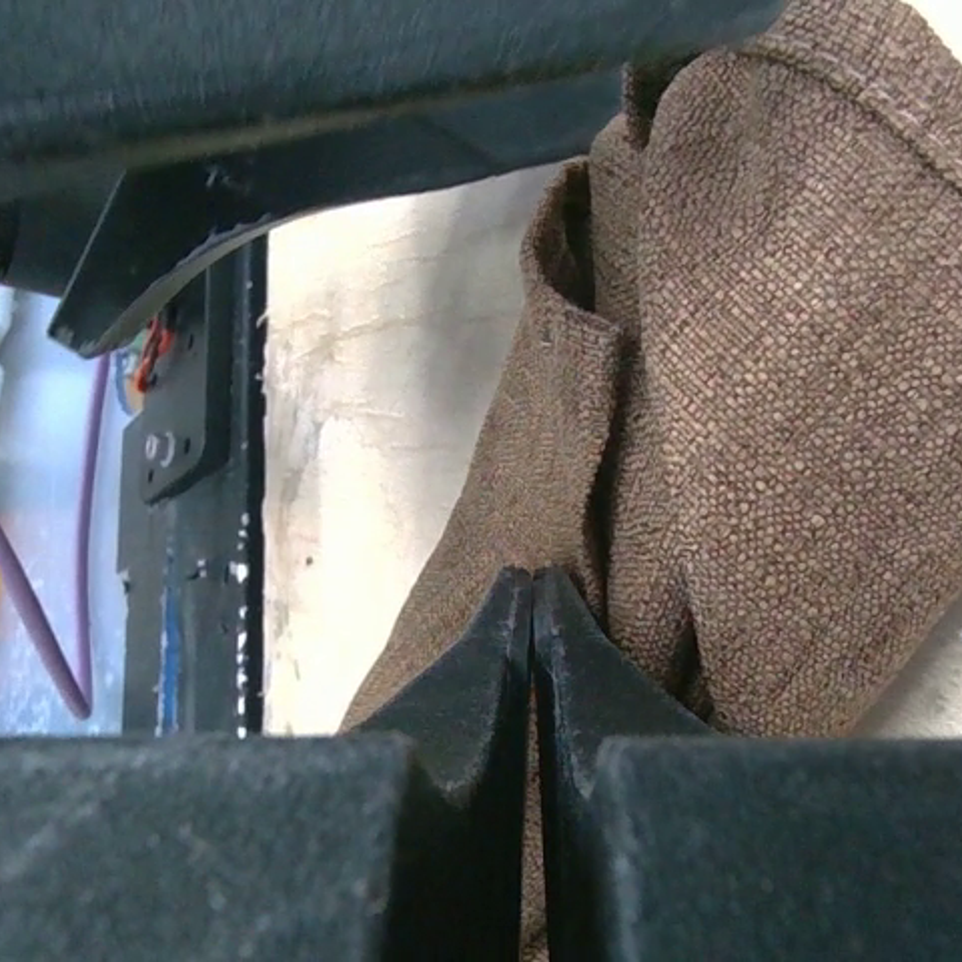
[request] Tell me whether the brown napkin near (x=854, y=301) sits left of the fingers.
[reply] No
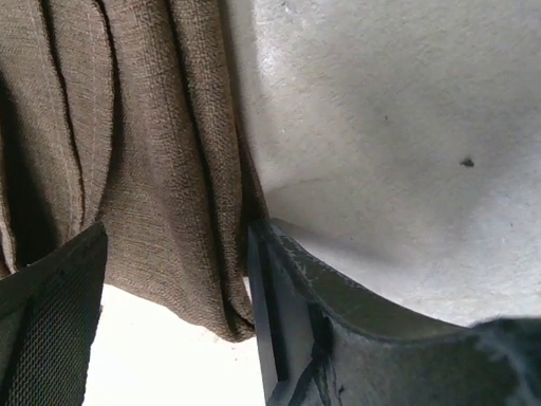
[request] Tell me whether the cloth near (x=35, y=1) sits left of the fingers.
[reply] Yes
